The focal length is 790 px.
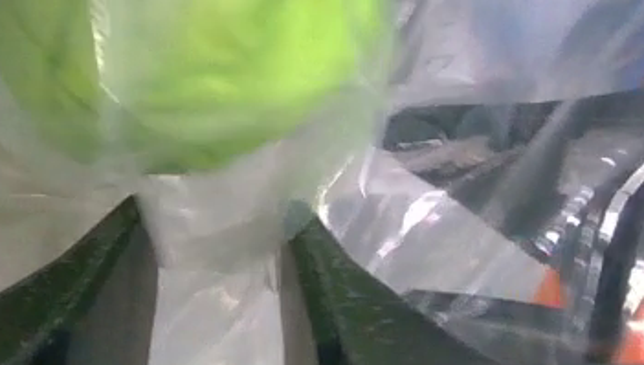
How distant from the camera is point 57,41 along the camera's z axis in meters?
0.121

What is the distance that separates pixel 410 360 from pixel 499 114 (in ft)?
0.489

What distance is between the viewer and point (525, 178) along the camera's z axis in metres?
0.218

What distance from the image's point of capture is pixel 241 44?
0.131 metres

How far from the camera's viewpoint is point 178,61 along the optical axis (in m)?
0.127

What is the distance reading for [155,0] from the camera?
0.124m

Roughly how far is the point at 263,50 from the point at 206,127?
0.016m

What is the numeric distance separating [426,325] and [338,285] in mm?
14

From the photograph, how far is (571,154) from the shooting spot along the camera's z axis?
8.50 inches

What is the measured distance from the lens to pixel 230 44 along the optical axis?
130mm

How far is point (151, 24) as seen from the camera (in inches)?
4.90

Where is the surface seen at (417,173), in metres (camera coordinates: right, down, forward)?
(0.025, -0.003, 0.218)

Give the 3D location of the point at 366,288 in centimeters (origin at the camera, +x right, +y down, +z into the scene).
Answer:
(0.5, 1.3, 10.0)

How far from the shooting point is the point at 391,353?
3.13 inches

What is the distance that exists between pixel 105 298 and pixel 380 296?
3.3 centimetres

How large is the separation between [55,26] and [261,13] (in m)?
0.034

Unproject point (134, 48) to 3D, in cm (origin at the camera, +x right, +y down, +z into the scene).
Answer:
(-3.0, -2.2, 12.4)
